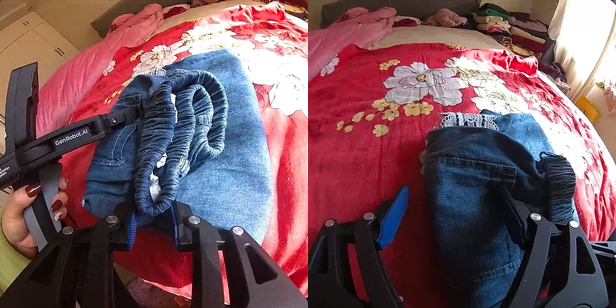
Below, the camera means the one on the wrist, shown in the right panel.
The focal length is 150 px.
Question: How far is point (418, 241) from me, looking through this camera? Give it in millimeters.
Answer: About 112 millimetres.

Question: Point (430, 52) — depth? Give it in millimeters.
Answer: About 317 millimetres.

Question: how far away is point (551, 127) from point (430, 52)
Give it in millimeters.
Answer: About 350 millimetres.

Question: What distance separates point (489, 218) from point (479, 124)? Give it in millimeters.
Answer: About 101 millimetres.

Question: Point (493, 142) is how far from the camera? Give it in millimeters.
Answer: About 133 millimetres.

Question: Which is closest to the camera between point (479, 124) and point (489, 218)?
Answer: Point (489, 218).

Question: Distance between point (493, 142) and point (418, 241) please
Give it in millimeters.
Answer: About 115 millimetres.

Question: Could you check which is nearer to the camera, point (551, 127) or point (335, 99)?
Answer: Point (335, 99).

